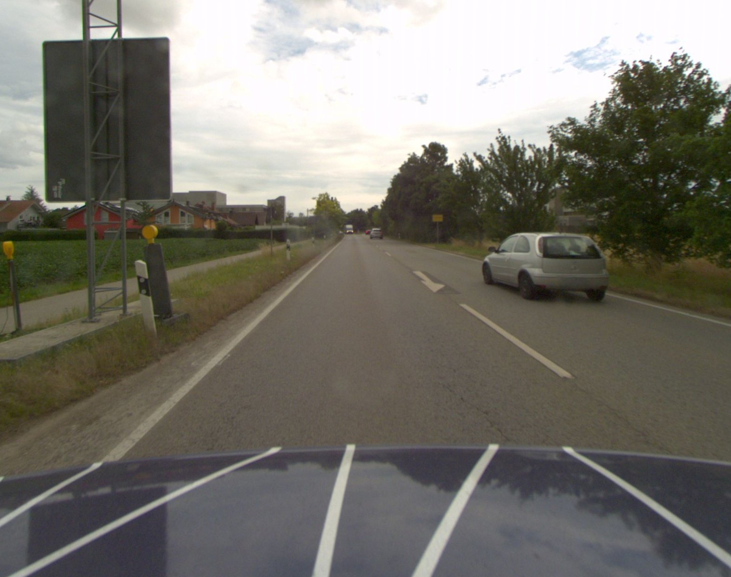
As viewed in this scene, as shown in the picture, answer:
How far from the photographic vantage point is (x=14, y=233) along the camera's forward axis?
55763 mm

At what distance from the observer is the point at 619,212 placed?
12.6m

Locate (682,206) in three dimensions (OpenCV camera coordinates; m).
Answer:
(8.53, -2.23, 11.46)

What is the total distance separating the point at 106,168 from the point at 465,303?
7.02 metres

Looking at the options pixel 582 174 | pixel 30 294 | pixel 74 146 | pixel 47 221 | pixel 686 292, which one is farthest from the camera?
pixel 47 221

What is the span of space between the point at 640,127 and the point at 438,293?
27.0 ft

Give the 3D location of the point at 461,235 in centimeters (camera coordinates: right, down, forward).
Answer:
(922, -526, 4063)

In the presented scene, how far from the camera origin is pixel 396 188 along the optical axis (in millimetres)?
49165

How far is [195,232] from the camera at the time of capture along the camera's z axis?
59018mm

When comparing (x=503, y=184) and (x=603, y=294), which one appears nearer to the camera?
(x=603, y=294)

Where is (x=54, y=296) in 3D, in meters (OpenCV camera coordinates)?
(-8.84, 0.21, 11.83)

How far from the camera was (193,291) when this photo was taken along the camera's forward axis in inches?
401

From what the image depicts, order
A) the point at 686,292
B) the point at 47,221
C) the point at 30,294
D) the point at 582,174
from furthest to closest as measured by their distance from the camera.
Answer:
1. the point at 47,221
2. the point at 582,174
3. the point at 30,294
4. the point at 686,292

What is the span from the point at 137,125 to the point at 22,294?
28.3ft

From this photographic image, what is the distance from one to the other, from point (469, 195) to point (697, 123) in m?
20.3

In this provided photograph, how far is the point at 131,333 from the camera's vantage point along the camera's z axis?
564 cm

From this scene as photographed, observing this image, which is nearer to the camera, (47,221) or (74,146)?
(74,146)

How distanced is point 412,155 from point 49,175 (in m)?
44.8

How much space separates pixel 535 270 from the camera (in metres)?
8.19

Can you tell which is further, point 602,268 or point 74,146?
point 602,268

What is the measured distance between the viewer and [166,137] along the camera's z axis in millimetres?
5970

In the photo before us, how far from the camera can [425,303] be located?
9102 millimetres

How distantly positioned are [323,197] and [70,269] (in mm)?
49649
